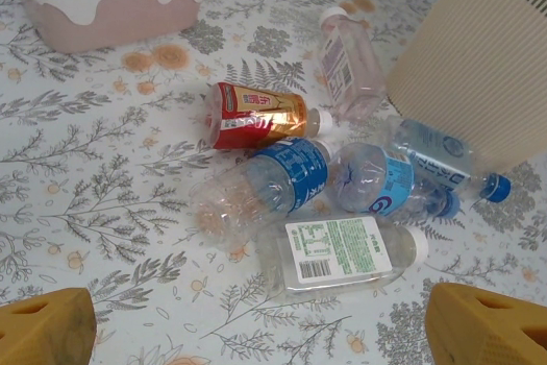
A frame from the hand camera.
Question: Could the fingertips reach the crumpled blue-labelled bottle at x=266, y=185 by traveling at most 0.1 meters in a straight line? Reply YES or NO.
Answer: NO

Question: Would moving the gripper left take it away from the blue-capped bottle at x=448, y=163? Reply YES or NO.
Answer: YES

Question: To reach the copper-brown bottle at x=259, y=115, which way would the blue-capped bottle at x=448, y=163 need to slide across the image, right or left?
Answer: Left

Question: Which way in the image, up or down, should the robot move the copper-brown bottle at x=259, y=115 to put it at the crumpled blue-labelled bottle at x=266, y=185?
Answer: Down

Question: gripper goes 0.69 meters forward, fingertips short of the copper-brown bottle at x=259, y=115? Reply YES or NO.
Answer: NO

